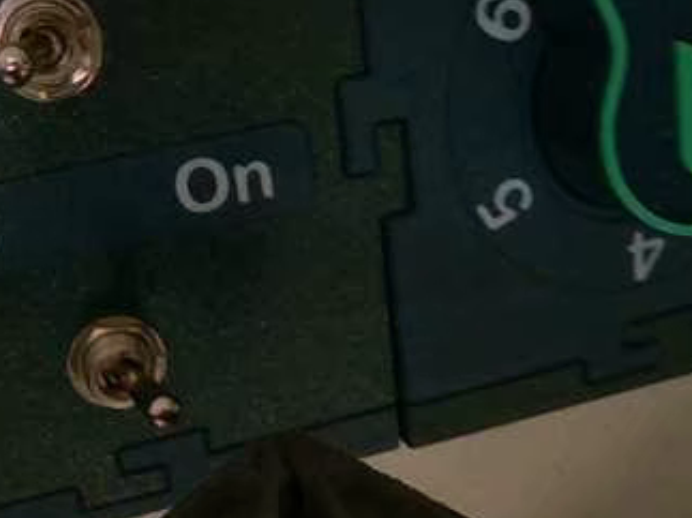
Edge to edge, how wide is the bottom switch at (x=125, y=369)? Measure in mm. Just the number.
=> 18
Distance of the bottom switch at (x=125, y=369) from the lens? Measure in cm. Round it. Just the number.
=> 16
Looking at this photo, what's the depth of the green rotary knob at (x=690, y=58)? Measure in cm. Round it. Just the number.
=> 14
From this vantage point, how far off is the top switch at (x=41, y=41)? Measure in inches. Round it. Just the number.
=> 5
